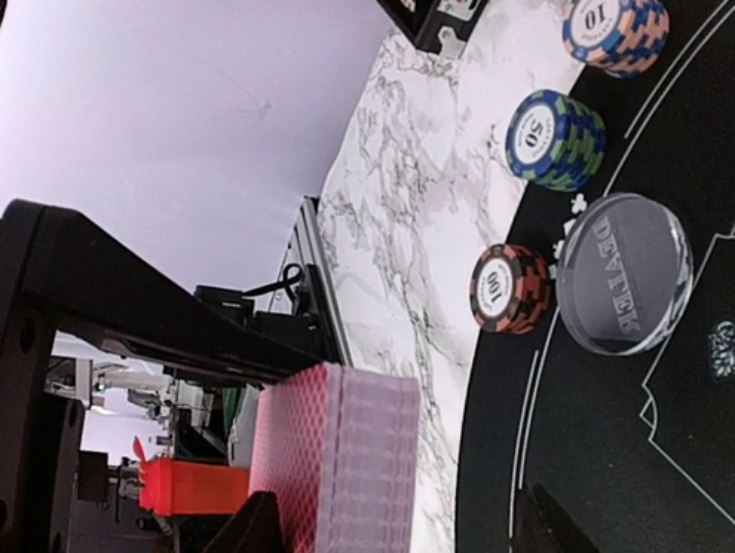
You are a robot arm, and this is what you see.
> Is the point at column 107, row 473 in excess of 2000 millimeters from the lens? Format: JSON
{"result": true}
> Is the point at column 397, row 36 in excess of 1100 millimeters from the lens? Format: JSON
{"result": false}
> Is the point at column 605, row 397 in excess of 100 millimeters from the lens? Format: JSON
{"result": true}
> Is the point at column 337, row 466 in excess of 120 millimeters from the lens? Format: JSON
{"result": false}
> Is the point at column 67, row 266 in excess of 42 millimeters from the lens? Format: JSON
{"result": true}
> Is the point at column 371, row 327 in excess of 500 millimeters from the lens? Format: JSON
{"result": false}
